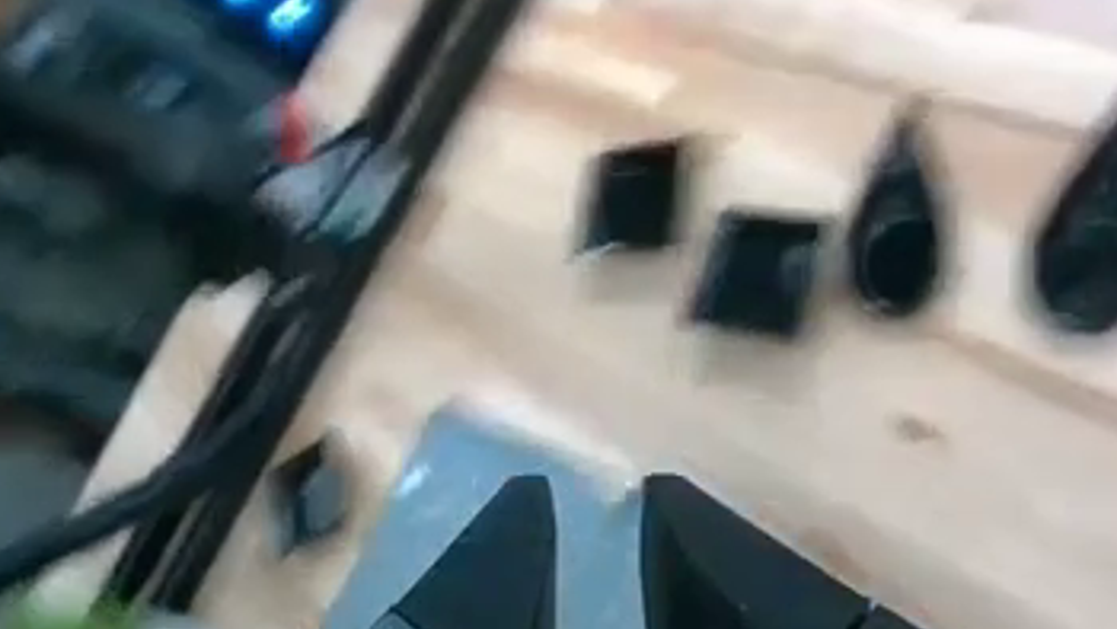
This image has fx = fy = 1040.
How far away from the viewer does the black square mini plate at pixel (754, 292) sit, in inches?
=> ~19.4 inches.
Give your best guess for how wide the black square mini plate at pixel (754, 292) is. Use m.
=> ~0.052 metres.
